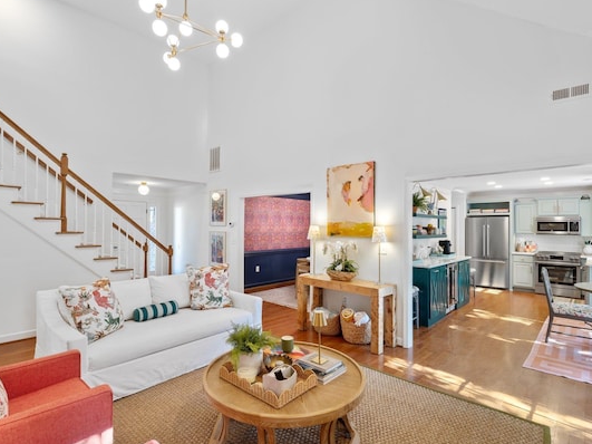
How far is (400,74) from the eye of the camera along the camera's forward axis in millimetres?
4208

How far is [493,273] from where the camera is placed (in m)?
7.79

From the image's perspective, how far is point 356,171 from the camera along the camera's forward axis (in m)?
4.58

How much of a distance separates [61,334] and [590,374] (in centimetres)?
488

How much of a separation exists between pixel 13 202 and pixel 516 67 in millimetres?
5993

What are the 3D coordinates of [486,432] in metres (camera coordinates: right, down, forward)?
(1.37, 1.52, 2.40)

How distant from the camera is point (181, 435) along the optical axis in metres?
2.29

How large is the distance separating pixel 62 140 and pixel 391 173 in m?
5.13

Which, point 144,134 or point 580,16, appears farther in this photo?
point 144,134

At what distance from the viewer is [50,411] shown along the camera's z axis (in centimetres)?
148

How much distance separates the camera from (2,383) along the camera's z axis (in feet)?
6.29

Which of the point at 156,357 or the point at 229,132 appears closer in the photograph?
the point at 156,357

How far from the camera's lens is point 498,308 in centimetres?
592

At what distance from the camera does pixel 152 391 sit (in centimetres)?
288

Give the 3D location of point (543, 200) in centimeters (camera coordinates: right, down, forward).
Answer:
(549, -48, 741)

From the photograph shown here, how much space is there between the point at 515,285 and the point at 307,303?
5540 millimetres

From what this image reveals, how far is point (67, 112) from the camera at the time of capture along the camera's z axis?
17.2ft

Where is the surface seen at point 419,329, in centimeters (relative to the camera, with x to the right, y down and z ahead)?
(178, 155, 477)

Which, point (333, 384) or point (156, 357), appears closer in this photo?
point (333, 384)

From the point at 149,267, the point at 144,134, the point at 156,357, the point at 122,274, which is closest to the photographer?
the point at 156,357

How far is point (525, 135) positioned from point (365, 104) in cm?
197

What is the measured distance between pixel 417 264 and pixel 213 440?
368cm

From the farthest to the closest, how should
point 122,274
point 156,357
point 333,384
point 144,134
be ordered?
point 144,134, point 122,274, point 156,357, point 333,384
